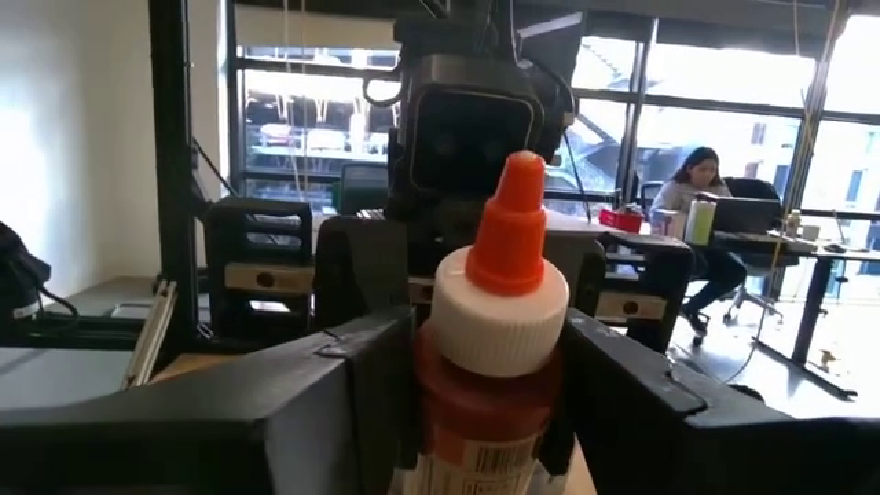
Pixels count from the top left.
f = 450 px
How long is the orange cap seen at column 505, row 256 in reality? Use a full sentence. At full length, the orange cap seen at column 505, row 256 measures close to 0.026 m.
the orange cap seen at column 505, row 256 how wide
Use a full sentence. The real width of the orange cap seen at column 505, row 256 is roughly 0.012 m.
